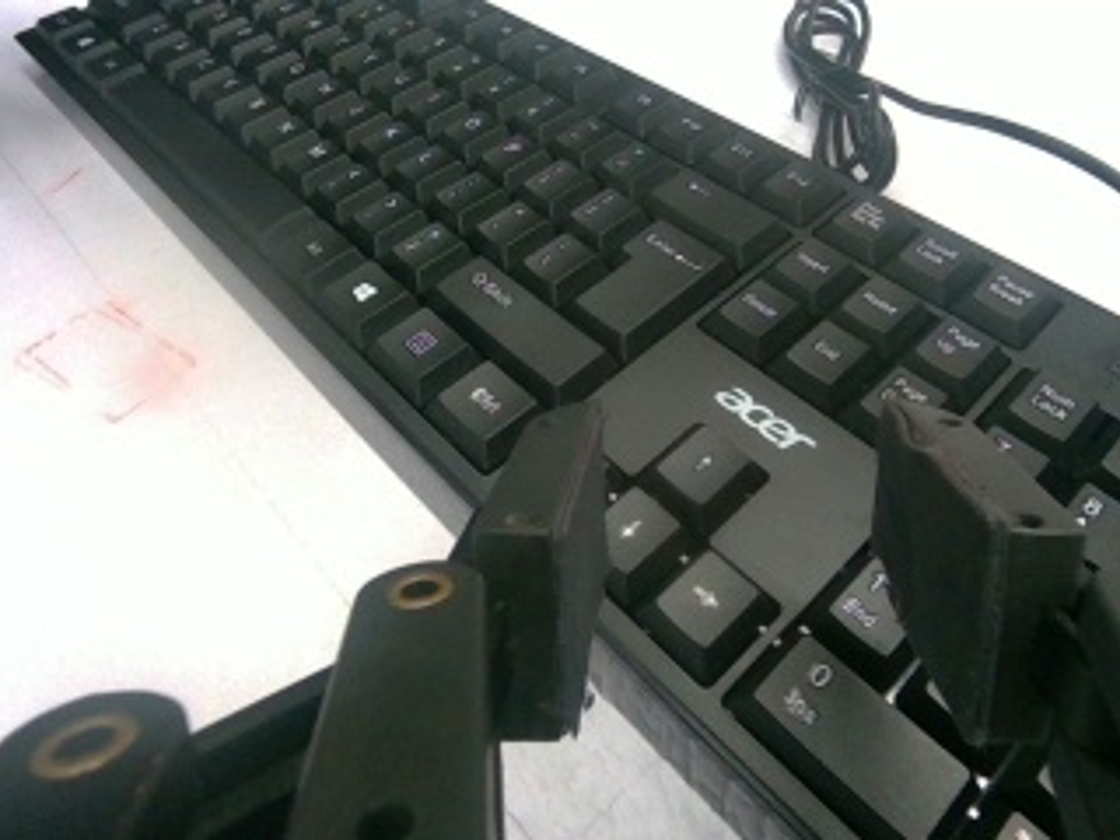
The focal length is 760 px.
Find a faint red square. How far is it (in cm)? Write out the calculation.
Location: (106, 358)
Endpoints: (81, 398), (134, 320)
Size in the image = sqrt((134 - 81)**2 + (398 - 320)**2) = 94 px
True size ~ 2.5 cm
Depth = focal length * true size / size in the image = 760 * 2.5 / 94 = 20.2 cm
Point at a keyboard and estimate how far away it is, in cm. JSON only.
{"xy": [530, 236], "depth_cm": 18.7}
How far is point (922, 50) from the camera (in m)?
0.279
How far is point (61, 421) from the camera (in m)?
0.182
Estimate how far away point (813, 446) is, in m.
0.150
